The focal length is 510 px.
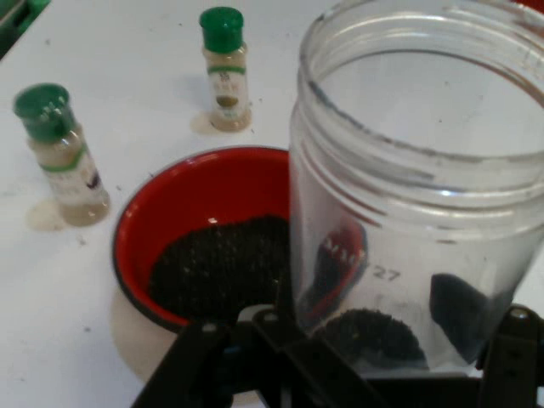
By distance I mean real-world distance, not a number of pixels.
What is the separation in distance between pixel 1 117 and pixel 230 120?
0.229 meters

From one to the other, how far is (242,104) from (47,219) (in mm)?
191

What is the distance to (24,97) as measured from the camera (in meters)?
0.341

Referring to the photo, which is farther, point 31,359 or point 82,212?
point 82,212

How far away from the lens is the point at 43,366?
0.320m

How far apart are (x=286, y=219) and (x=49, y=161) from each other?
169 mm

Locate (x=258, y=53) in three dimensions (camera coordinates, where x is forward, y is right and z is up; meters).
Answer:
(0.576, -0.015, 0.169)

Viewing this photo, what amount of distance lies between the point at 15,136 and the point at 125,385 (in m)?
0.290

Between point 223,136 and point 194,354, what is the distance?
37.0cm

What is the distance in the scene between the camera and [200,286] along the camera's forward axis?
0.970 ft

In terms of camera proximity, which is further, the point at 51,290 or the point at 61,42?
the point at 61,42

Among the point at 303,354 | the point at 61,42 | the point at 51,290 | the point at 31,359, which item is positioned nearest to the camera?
the point at 303,354

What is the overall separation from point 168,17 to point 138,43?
0.227ft

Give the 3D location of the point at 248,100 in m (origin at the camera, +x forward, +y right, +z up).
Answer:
(0.476, -0.022, 0.097)

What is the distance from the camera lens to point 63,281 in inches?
14.41

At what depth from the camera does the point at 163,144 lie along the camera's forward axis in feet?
1.543

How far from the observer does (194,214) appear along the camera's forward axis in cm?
37.2

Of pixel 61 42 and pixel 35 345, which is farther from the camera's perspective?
pixel 61 42

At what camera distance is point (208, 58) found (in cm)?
43.4

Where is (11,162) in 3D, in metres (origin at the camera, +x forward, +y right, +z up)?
(0.459, -0.230, 0.037)

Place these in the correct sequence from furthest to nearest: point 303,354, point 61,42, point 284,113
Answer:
point 61,42 → point 284,113 → point 303,354

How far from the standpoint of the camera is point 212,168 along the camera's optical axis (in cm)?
36.4

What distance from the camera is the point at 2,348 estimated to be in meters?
0.330
